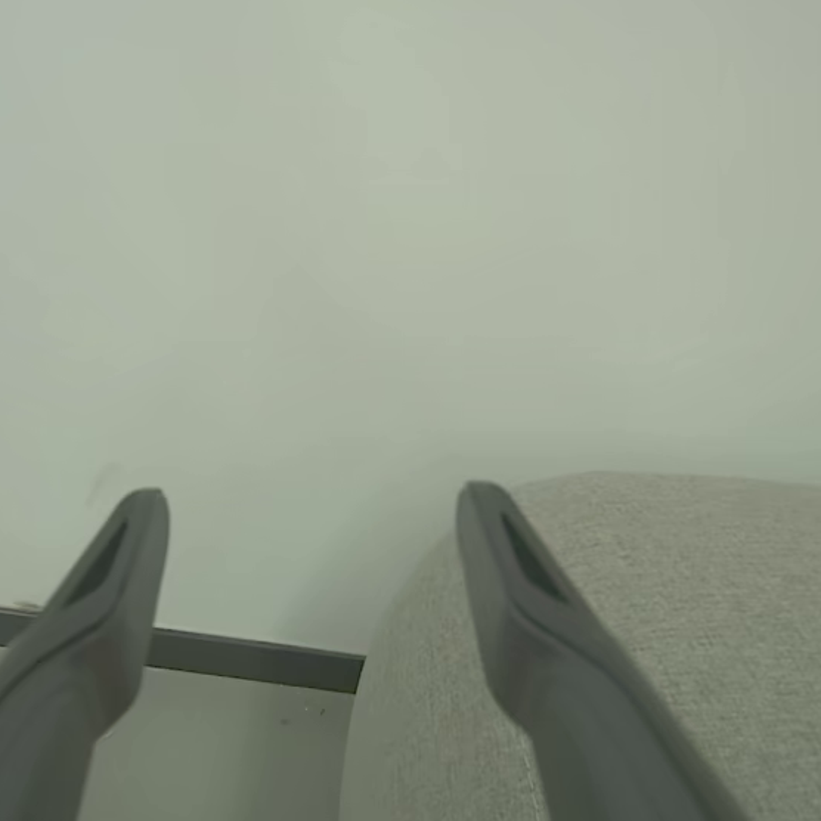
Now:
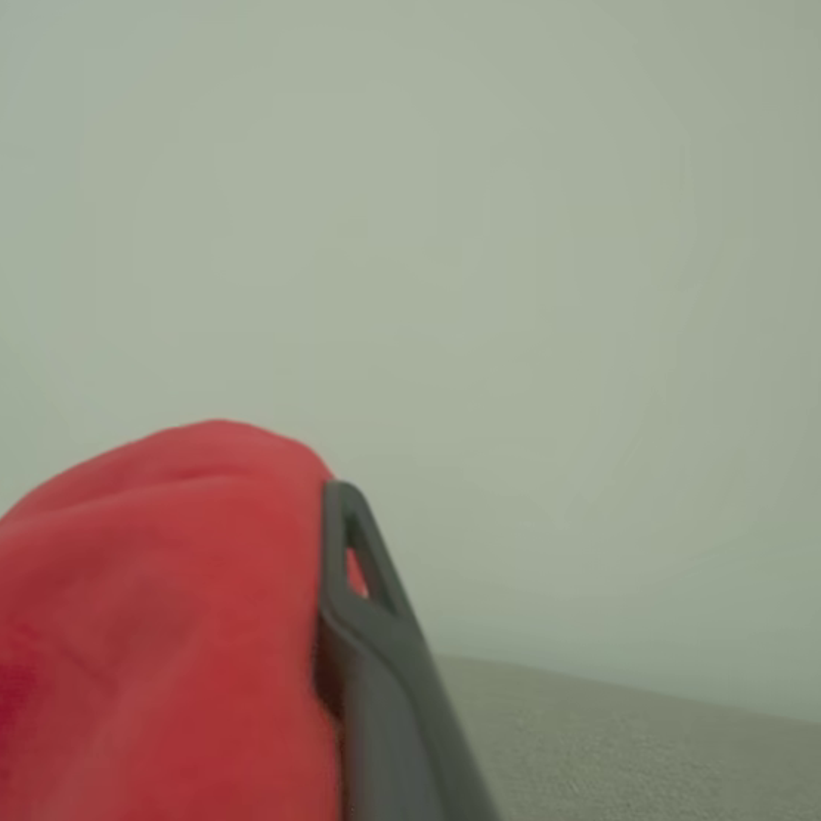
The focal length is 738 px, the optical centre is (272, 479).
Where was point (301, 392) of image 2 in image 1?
[378, 75]
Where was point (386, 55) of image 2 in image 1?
out of view
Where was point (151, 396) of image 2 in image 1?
[141, 116]
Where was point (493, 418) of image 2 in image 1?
[698, 84]
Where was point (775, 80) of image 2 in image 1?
out of view
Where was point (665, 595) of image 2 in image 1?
out of view
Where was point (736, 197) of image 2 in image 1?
out of view
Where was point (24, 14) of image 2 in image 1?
out of view
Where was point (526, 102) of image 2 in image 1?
out of view
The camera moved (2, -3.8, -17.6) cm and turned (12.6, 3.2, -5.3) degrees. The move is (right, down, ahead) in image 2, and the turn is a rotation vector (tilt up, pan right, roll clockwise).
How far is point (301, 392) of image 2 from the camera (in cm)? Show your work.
Match in image 1: (378, 75)
Lens distortion: small
With the camera's turn undone = (378, 75) rotated by (-12.6, -3.2, 5.3) degrees = (355, 276)
Parallax in y = 276 - 392 = -116 px
Pixels from centre = 276 - 479 = -203 px
Depth = (focal length · move down - pixels from centre · move ahead) / parallax = (738 · (-3.8) - (-203) · (-17.6)) / (-116) = (-2804.4 - 3572.8) / (-116) = -6377.2 / (-116) = 55.0 cm
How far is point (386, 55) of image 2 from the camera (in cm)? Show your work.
Match in image 1: out of view, so can't triangulate
Depth by eye ≈ 44.9 cm
